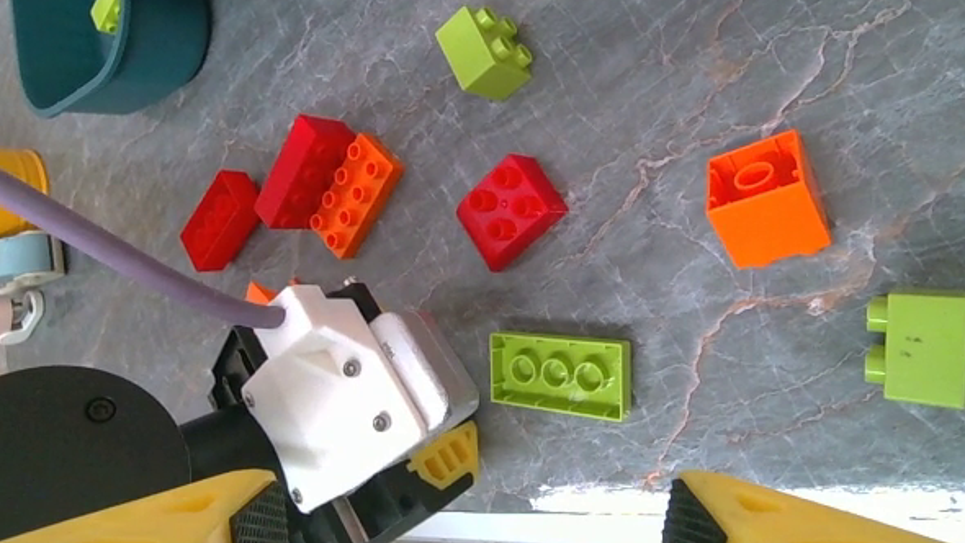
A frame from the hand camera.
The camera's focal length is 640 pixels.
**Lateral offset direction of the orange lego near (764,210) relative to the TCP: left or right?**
right

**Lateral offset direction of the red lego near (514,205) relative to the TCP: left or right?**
right

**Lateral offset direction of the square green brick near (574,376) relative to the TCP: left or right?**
right

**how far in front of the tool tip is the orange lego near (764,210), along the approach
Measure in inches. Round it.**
about 5 inches

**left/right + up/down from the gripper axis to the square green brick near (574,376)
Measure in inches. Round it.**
2 inches to the right; 4 inches down

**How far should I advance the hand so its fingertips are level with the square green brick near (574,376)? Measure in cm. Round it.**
about 15 centimeters

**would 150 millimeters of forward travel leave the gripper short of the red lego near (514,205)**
yes

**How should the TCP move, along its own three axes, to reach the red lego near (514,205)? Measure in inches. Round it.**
1 inch to the right; 1 inch down; 7 inches forward

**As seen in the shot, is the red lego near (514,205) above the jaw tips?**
yes

